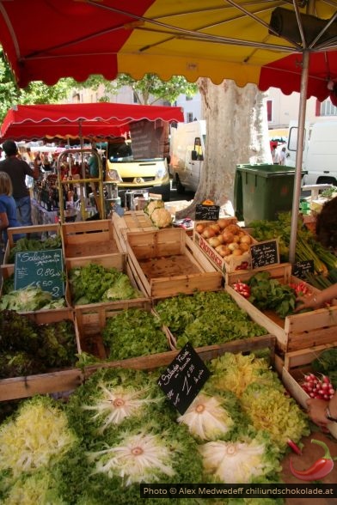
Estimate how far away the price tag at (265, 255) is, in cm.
365.8
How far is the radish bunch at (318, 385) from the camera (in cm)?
250.0
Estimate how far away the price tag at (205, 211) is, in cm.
458.2
